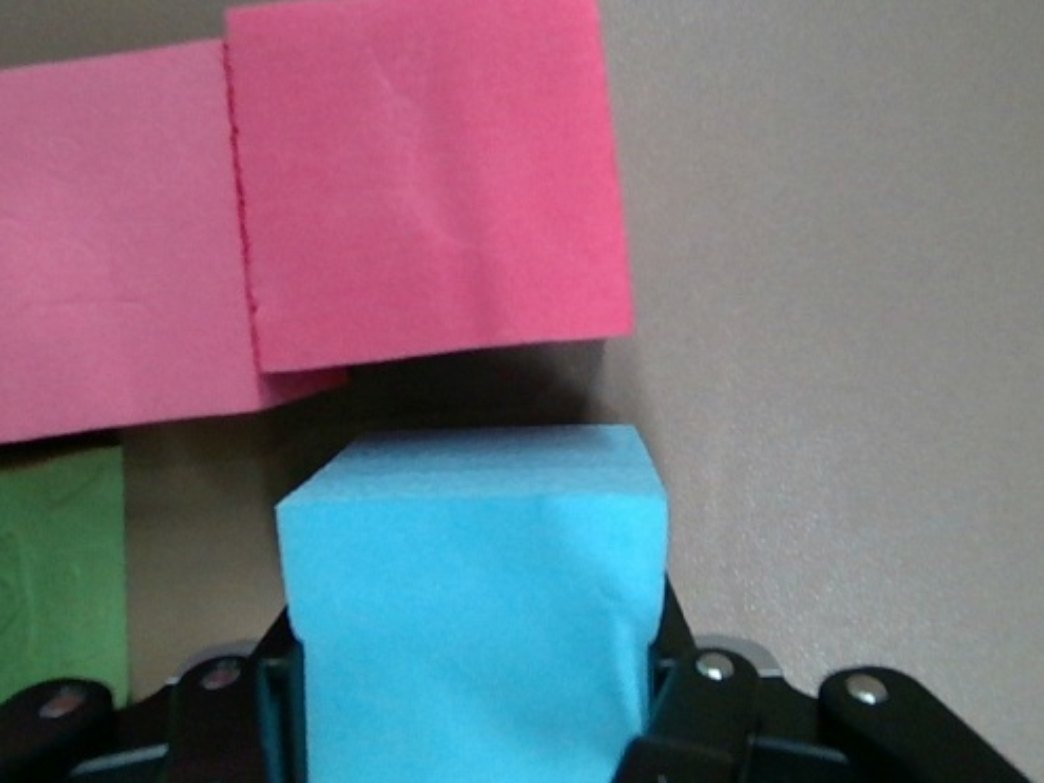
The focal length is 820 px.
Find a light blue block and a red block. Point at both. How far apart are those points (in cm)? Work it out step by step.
Light blue block: pixel (471, 573), depth ≈ 11.7 cm
Red block: pixel (424, 140), depth ≈ 12.9 cm
Gap in the image plane ≈ 6.5 cm
Depth gap = 12.9 − 11.7 = 1.2 cm
Distance = √(gap in the image plane² + depth gap²) = √(6.5² + 1.2²) = 6.6 cm
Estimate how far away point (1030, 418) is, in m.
0.19
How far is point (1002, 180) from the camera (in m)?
0.19
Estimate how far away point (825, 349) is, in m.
0.19
